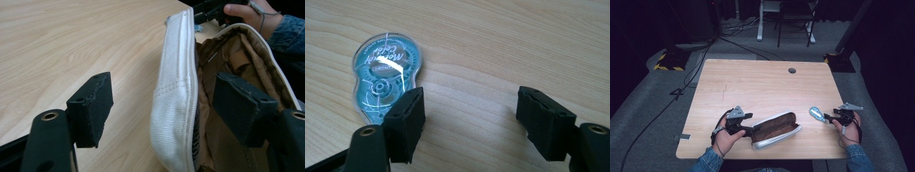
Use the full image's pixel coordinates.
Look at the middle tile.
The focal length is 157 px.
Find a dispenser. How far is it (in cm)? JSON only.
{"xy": [385, 77], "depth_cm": 11.1}
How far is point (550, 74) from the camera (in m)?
0.129
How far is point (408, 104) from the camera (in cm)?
7.2
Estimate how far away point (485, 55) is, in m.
0.138
